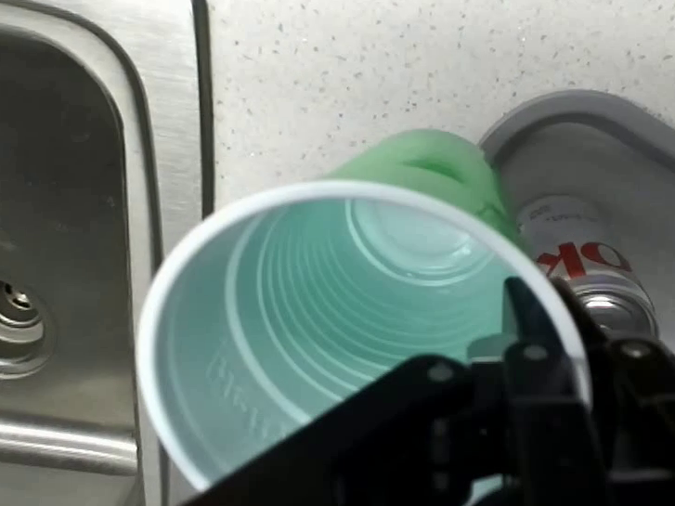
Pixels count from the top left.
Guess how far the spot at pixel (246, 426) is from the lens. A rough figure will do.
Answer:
17 centimeters
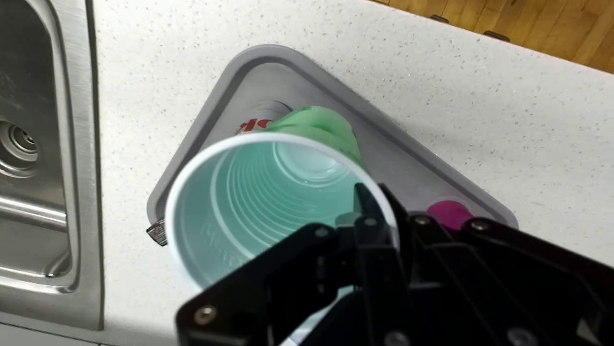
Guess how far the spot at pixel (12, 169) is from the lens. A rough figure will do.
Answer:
48 centimeters
